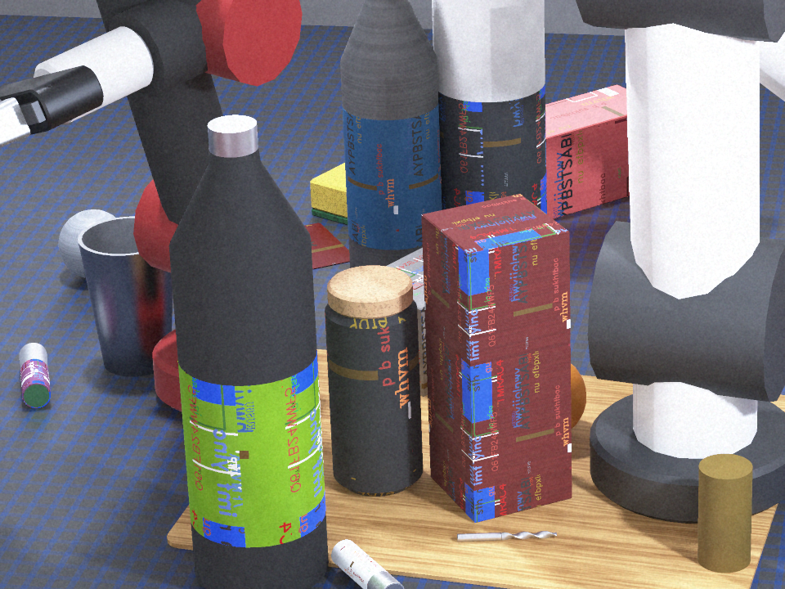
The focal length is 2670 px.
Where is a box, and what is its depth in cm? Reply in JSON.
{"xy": [498, 356], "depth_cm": 174.6}
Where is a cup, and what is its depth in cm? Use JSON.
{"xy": [125, 297], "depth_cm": 197.9}
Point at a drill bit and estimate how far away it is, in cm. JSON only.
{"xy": [502, 536], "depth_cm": 176.7}
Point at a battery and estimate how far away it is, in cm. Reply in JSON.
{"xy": [34, 375], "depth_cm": 197.5}
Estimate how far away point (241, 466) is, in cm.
166.8
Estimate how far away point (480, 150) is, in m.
2.097
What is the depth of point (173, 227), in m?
1.904
